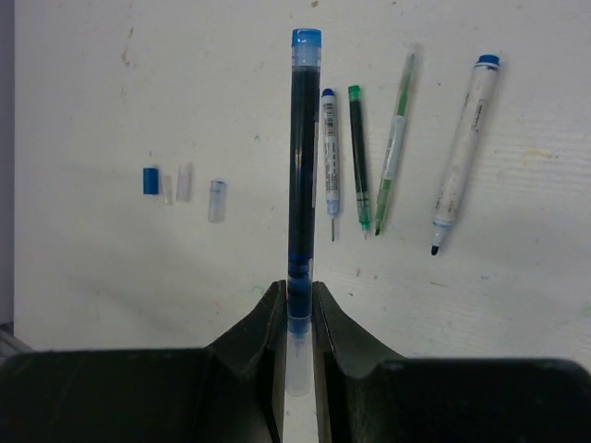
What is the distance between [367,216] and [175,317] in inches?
10.42

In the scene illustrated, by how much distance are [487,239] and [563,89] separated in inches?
4.12

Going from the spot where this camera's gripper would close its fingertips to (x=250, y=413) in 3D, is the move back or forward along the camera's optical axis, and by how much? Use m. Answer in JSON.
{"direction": "back", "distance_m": 0.099}

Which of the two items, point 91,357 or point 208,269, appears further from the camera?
point 208,269

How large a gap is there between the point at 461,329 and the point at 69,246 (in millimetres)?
536

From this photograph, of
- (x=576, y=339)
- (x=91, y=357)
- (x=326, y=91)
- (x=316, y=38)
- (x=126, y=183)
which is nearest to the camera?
(x=91, y=357)

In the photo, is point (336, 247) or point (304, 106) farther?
point (336, 247)

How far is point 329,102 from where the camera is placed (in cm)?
29.5

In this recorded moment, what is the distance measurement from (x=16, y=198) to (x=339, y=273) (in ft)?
2.002

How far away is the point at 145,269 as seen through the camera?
0.444m

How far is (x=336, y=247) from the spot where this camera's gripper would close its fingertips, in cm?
16.4

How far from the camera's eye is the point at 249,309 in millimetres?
364

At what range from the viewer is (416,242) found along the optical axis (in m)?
0.276

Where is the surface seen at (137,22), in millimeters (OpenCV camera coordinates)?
(-196, -242, 425)

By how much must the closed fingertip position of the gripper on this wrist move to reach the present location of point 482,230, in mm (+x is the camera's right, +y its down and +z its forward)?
(127, -16, 103)

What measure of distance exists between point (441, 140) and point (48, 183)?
1.879ft

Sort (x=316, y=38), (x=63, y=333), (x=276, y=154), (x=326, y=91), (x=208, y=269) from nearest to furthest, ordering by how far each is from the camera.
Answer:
1. (x=316, y=38)
2. (x=326, y=91)
3. (x=276, y=154)
4. (x=208, y=269)
5. (x=63, y=333)

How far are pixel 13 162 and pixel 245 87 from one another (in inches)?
21.09

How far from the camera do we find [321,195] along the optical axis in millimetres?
315

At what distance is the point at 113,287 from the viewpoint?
481 mm

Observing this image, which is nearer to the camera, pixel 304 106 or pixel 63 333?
pixel 304 106

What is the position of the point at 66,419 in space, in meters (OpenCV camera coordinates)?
(-0.020, 0.016, 0.030)

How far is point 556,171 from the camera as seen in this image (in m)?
0.229

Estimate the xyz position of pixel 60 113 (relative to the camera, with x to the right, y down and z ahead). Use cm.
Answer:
(-35.4, -16.5, 52.4)

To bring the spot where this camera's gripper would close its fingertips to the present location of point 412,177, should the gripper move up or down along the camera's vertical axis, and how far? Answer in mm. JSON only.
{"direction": "up", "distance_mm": 55}

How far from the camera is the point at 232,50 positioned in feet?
1.164

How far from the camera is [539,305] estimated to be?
238 millimetres
